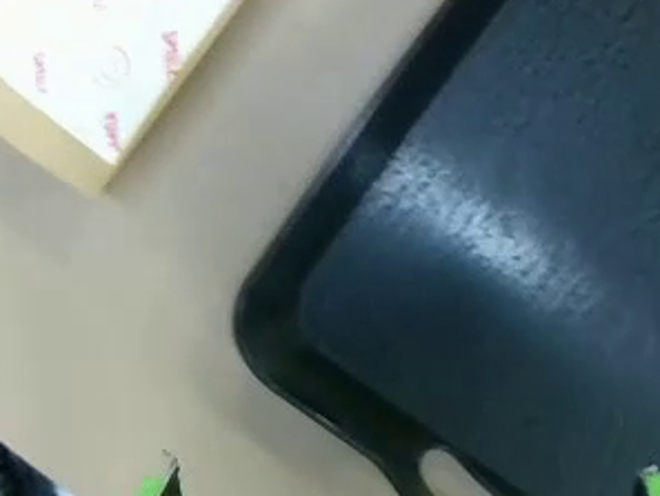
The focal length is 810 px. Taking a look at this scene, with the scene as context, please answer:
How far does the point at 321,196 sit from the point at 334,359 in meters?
0.07

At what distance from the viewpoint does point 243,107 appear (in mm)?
333

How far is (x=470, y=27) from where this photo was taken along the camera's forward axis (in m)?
0.32

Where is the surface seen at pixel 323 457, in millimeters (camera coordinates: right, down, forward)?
(-4, 91, 344)

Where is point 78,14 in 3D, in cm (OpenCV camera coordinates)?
(-11.1, -10.2, 33.4)

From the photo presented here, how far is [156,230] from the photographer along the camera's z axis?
0.34 m

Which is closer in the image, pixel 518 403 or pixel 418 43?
pixel 418 43

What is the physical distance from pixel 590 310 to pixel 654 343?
0.03m

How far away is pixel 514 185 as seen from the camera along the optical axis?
0.32 meters

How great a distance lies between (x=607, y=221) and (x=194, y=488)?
0.22 meters

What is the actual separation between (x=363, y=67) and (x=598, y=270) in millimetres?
130

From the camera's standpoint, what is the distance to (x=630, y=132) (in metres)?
0.32

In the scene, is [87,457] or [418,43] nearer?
[418,43]

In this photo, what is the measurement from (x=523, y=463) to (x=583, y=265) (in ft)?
0.29

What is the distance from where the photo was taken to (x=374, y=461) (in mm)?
318

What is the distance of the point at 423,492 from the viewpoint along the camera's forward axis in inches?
12.43

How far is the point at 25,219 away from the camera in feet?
1.13

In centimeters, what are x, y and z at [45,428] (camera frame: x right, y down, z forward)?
(-13.3, 8.2, 35.2)

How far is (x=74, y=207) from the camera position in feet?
1.12

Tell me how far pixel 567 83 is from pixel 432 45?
2.37 inches
